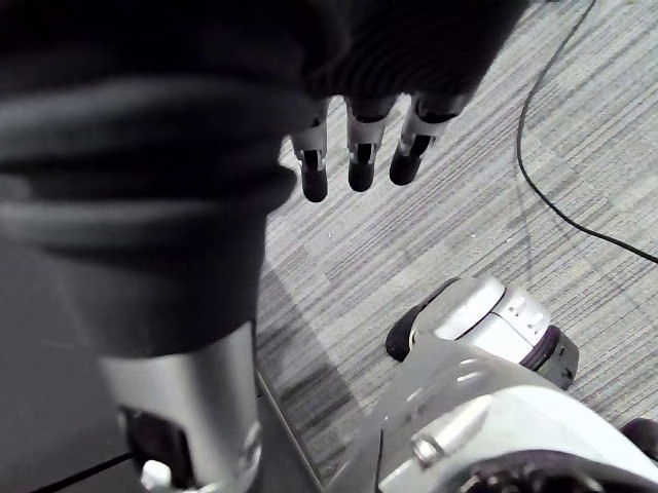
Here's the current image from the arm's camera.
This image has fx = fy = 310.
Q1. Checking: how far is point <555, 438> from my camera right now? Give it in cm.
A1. 10.4 cm from the camera.

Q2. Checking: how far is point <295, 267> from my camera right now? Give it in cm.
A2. 71.3 cm from the camera.

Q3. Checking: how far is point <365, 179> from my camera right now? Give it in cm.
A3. 18.4 cm from the camera.

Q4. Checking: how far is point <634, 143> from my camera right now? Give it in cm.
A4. 53.9 cm from the camera.

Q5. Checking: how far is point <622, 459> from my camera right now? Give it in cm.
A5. 9.8 cm from the camera.

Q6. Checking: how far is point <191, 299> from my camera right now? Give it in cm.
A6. 6.3 cm from the camera.

